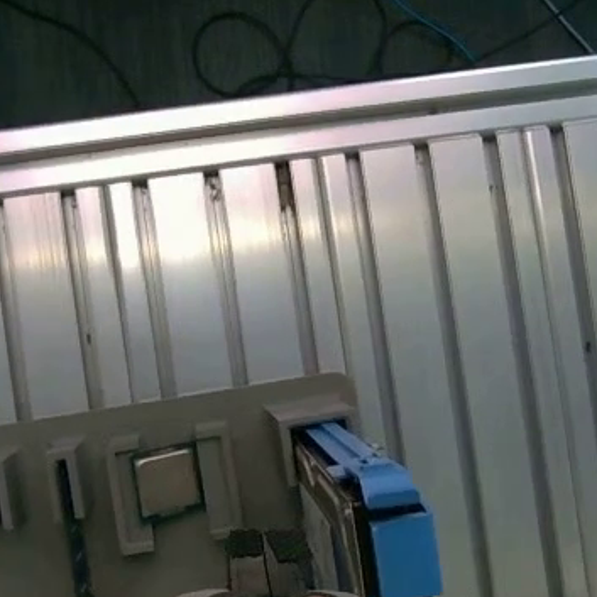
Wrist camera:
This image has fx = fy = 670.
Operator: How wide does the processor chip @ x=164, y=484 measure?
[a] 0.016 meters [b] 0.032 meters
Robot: [b] 0.032 meters
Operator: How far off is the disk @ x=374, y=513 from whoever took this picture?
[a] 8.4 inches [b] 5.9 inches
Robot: [a] 8.4 inches
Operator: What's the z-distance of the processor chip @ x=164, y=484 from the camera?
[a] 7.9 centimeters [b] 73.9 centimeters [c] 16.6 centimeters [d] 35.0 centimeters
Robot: [d] 35.0 centimeters
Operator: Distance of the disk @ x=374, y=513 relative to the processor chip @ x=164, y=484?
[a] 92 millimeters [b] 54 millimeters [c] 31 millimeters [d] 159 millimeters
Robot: [d] 159 millimeters
